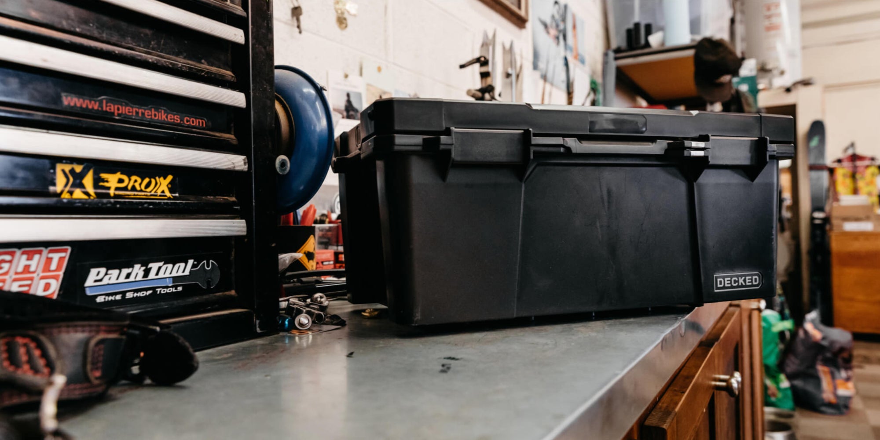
Operator: To pick up the black bag located at (821, 367), how wide is it across (m)?
Robot: roughly 0.29 meters
Operator: How much does the black bag located at (821, 367) measure along its longest side (m)?
Robot: I'd say 0.44 meters.
Operator: In actual size, not how it looks in the picture, is the green plastic bag located at (771, 361) or the black plastic storage case located at (555, 208) bigger?
Robot: bigger is the black plastic storage case
Operator: Next: overall length of the tool box lid located at (564, 119). (in m)
Robot: I make the tool box lid located at (564, 119) about 0.62 meters.
